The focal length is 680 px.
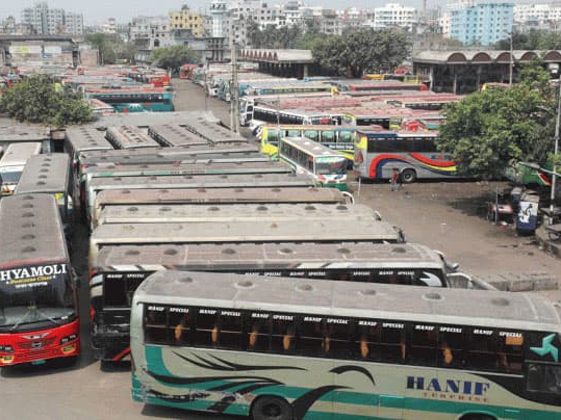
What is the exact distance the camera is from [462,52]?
70.2m

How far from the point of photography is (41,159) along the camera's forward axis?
82.8 feet

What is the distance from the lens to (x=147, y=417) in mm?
11842

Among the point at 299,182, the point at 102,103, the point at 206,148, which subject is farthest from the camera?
the point at 102,103

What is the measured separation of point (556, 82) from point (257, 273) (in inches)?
996

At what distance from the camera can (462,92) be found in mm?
74599

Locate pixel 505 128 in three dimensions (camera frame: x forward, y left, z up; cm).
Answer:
(2631, -849, 309)

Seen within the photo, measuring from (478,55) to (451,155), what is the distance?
42.2 meters

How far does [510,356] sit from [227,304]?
4.40 m

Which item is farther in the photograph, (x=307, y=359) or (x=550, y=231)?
(x=550, y=231)

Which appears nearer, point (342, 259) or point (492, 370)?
point (492, 370)

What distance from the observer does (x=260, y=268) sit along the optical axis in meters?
13.5

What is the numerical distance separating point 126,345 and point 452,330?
20.7ft

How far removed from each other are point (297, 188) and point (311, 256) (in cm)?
703

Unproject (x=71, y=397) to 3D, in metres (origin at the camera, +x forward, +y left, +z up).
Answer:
(12.50, 3.88, -3.49)

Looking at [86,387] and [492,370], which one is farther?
[86,387]

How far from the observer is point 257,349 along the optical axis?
1110cm

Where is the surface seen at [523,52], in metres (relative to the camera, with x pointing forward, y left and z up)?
(70.92, -24.65, 16.06)

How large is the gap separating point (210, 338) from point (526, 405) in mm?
4963

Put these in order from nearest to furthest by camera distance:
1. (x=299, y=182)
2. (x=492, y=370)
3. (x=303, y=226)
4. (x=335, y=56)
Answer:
1. (x=492, y=370)
2. (x=303, y=226)
3. (x=299, y=182)
4. (x=335, y=56)

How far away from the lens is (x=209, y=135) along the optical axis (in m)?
32.2

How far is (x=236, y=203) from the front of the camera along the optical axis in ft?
64.1

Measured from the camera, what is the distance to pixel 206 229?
15979 millimetres
